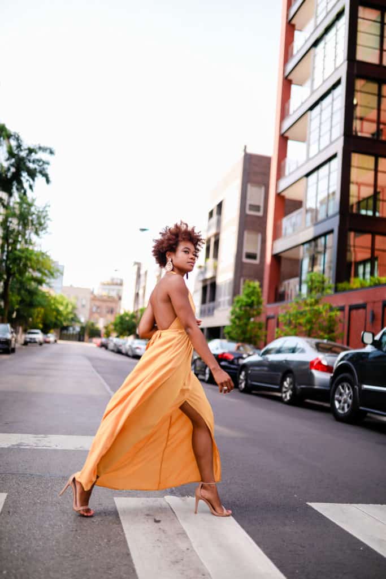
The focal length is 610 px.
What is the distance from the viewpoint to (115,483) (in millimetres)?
3609

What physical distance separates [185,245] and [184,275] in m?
0.28

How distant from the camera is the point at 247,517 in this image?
3885mm

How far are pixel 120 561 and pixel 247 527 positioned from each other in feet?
3.19

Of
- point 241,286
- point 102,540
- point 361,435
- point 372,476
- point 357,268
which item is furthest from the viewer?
point 241,286

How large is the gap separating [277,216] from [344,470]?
1082 inches

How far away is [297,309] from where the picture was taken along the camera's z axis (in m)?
21.3

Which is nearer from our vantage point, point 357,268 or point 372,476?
point 372,476

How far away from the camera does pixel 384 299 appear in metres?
20.7

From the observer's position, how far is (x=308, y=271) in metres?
27.6

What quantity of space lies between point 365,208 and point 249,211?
59.0 ft

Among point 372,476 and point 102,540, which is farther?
point 372,476

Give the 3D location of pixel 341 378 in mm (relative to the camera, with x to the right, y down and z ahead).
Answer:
(2547, 1531, 10539)

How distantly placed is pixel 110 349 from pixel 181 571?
65186 mm

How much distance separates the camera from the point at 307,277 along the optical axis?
22281 millimetres

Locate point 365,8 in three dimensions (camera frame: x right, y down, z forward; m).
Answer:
(7.40, -12.06, 26.28)

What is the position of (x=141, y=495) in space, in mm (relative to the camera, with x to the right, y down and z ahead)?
(-361, 1432, 4258)

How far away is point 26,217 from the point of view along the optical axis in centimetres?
4709

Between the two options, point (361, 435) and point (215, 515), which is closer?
point (215, 515)

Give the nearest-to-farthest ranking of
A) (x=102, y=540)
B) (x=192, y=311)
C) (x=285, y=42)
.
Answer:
(x=102, y=540)
(x=192, y=311)
(x=285, y=42)

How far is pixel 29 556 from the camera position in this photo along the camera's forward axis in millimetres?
2932

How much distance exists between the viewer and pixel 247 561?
3.03 m

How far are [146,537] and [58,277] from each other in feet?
164
